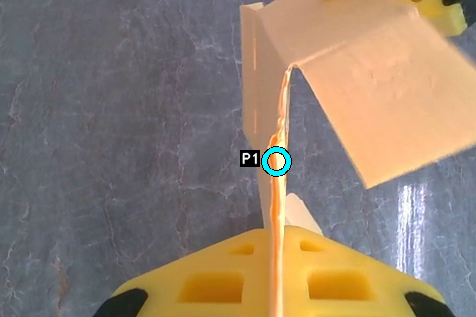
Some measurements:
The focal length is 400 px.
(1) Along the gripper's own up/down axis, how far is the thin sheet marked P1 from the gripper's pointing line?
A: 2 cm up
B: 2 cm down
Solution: A
